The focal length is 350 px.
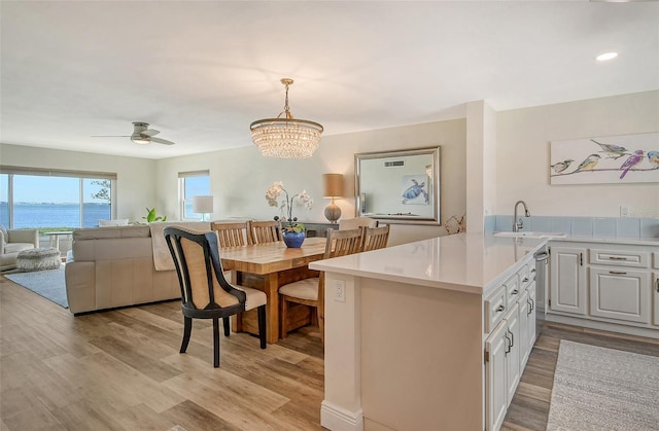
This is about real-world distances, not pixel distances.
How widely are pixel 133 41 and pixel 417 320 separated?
103 inches

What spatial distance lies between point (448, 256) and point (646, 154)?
2.87 meters

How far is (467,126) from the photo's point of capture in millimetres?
3928

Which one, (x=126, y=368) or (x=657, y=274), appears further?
(x=657, y=274)

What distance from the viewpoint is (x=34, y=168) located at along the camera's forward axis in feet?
22.7

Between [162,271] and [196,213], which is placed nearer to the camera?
[162,271]

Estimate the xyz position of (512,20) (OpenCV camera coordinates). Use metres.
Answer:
(1.13, -1.21, 2.18)

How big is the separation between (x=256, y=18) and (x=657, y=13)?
95.8 inches

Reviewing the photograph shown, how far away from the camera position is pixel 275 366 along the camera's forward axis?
2.54 m

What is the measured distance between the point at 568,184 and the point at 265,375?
363 cm

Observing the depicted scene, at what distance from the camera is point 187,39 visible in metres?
2.43

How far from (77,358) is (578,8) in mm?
4139

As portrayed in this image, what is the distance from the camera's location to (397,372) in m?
1.67

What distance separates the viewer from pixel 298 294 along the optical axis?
9.58 ft

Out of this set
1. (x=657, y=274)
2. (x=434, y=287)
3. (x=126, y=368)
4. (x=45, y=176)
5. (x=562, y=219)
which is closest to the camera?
(x=434, y=287)

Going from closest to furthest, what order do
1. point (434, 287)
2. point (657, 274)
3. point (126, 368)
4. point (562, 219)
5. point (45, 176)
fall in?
point (434, 287)
point (126, 368)
point (657, 274)
point (562, 219)
point (45, 176)

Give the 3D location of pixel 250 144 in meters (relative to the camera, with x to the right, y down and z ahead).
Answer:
(-1.50, -1.35, 6.70)

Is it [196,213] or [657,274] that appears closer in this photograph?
[657,274]

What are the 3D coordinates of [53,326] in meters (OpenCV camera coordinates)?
(-2.66, 1.07, 3.38)

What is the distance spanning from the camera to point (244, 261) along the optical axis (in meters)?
2.69

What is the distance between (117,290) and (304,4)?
11.8ft

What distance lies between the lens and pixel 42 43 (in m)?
2.52

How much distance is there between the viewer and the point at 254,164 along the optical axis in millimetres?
6777
